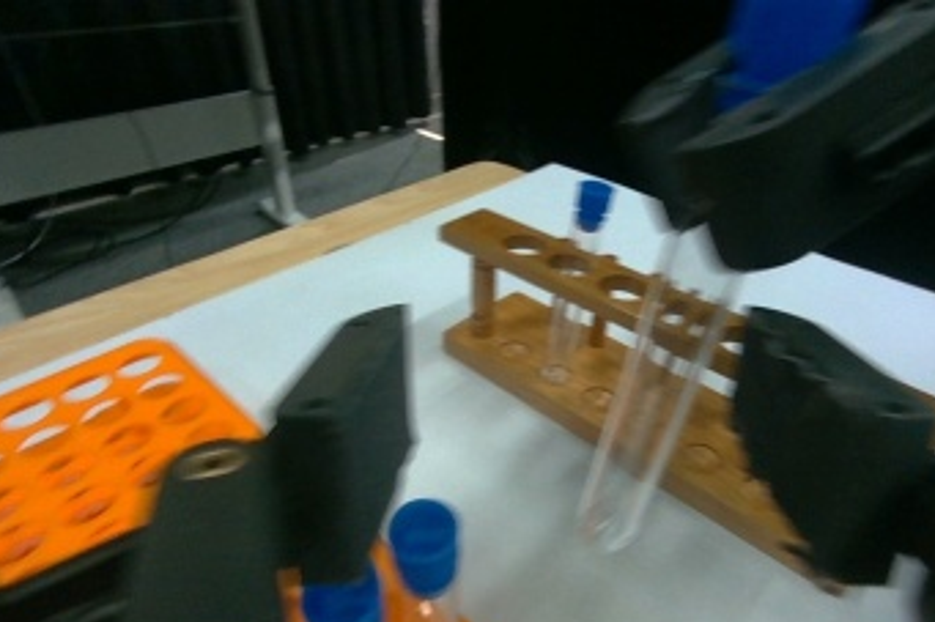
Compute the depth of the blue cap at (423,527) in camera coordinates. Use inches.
The camera is 5.2 in from the blue cap at (423,527).
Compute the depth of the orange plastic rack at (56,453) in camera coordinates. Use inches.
The camera is 9.1 in from the orange plastic rack at (56,453).
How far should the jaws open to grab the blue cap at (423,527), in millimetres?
Something like 13 mm.
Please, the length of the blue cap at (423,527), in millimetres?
It measures roughly 20 mm.
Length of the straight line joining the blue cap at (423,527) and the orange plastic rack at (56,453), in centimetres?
~18.8 cm
